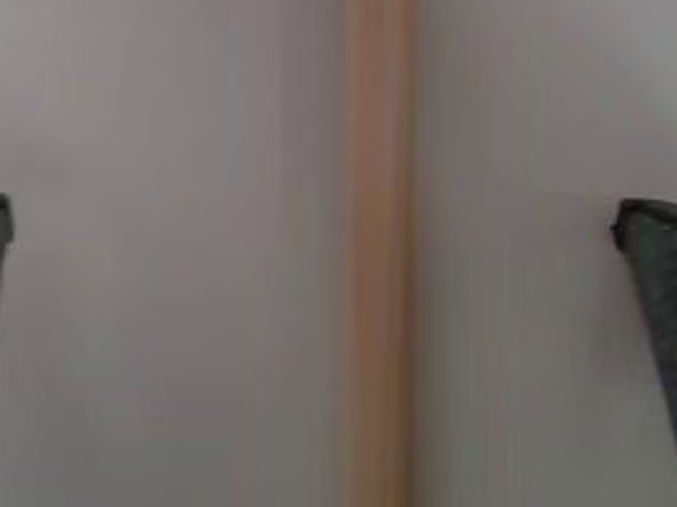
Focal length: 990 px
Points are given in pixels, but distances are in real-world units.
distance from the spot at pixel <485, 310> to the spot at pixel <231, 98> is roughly 4 centimetres
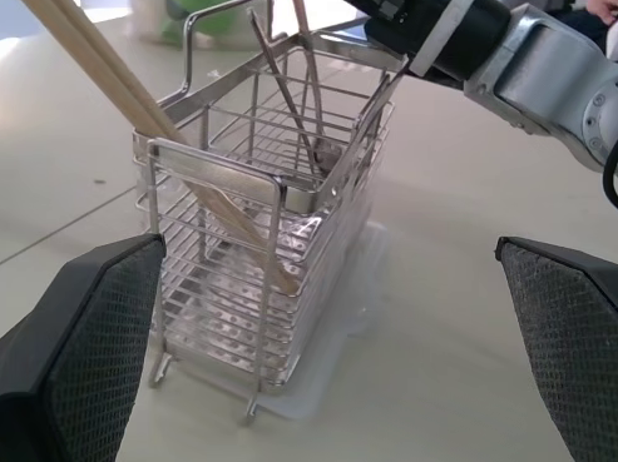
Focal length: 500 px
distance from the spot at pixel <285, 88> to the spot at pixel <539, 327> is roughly 24 centimetres
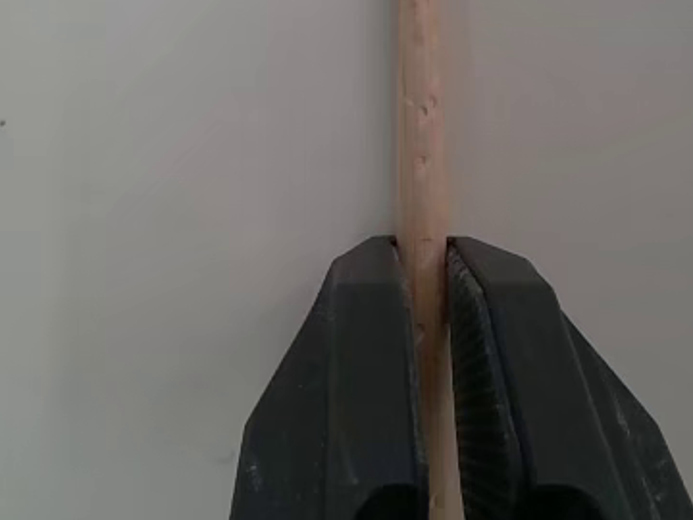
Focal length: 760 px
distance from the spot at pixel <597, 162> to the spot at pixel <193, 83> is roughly 6 centimetres
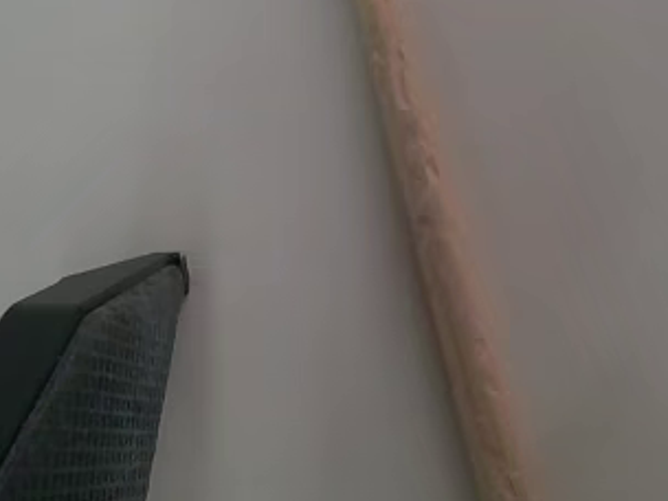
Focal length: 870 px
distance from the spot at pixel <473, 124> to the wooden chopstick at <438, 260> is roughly 2 centimetres
